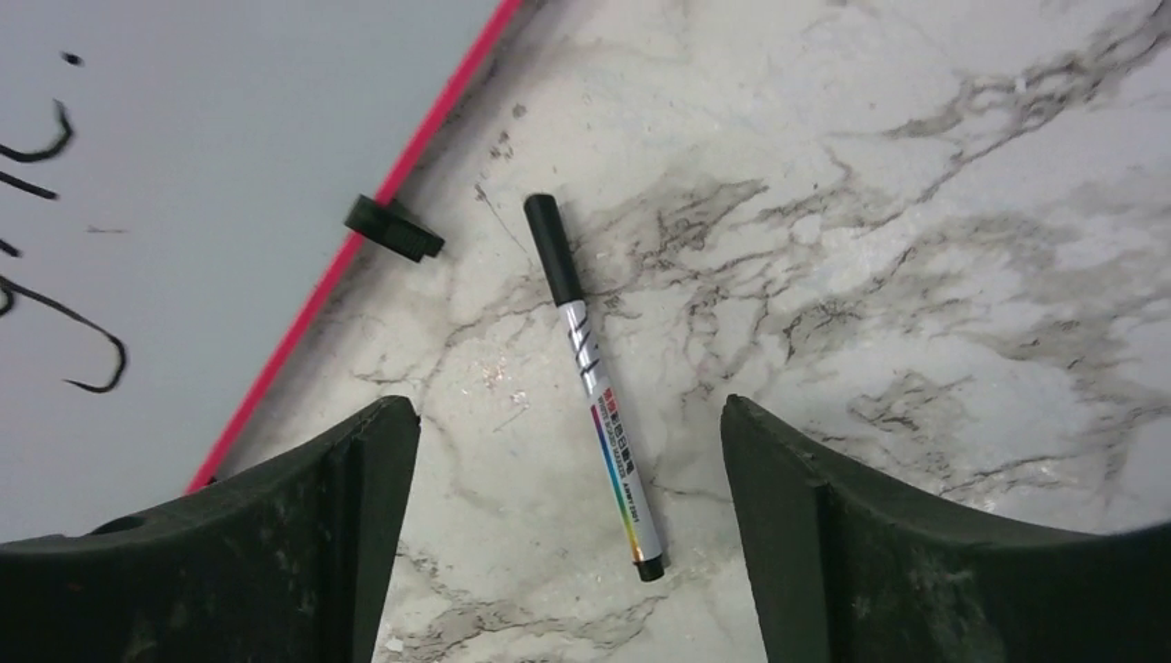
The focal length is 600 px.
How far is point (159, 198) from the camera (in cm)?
19.9
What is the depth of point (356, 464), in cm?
11.1
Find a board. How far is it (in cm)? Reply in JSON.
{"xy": [209, 118], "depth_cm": 19.3}
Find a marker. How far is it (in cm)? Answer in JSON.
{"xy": [543, 214], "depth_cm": 21.8}
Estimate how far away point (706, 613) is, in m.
0.20
